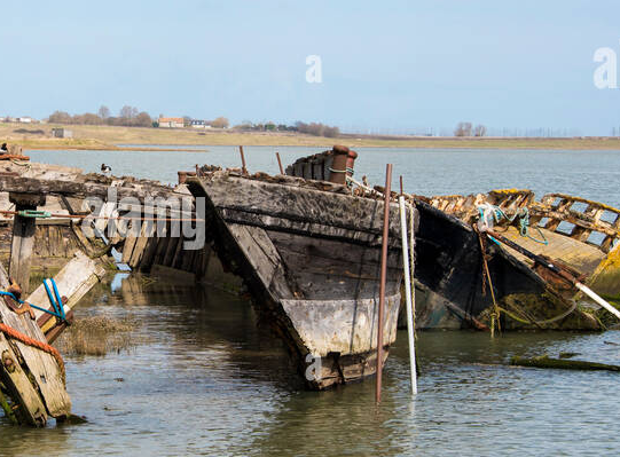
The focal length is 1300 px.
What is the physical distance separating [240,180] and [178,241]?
16.9 m

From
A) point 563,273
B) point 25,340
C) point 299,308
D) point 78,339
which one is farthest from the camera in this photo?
point 563,273

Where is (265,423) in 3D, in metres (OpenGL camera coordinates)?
(-0.61, -2.66, -17.74)

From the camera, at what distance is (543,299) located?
2943cm

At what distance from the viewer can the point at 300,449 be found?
53.2 feet

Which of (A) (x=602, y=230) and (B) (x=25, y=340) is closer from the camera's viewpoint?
(B) (x=25, y=340)

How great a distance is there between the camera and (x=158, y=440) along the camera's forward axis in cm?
1619

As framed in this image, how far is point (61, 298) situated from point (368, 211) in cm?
556

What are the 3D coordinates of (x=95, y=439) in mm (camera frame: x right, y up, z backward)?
(-2629, -2602, -15810)

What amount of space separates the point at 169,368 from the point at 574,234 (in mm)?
15510

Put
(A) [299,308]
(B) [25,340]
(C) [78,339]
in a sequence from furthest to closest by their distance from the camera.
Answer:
(C) [78,339] > (A) [299,308] > (B) [25,340]

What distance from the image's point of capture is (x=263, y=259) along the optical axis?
18.8 m

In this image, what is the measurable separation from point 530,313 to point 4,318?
16668 millimetres

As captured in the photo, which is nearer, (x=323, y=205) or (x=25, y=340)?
(x=25, y=340)

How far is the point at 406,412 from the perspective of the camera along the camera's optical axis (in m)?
19.0

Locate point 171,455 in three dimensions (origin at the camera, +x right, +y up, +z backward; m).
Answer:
(-1.65, -2.71, -15.43)

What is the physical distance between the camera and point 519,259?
94.6 feet

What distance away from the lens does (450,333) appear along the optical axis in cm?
2863

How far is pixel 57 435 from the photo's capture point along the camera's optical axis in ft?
51.8

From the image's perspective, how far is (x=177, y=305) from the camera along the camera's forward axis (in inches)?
1263

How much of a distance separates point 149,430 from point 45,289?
228 centimetres

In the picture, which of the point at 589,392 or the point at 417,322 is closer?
the point at 589,392

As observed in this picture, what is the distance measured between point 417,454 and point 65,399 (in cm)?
447
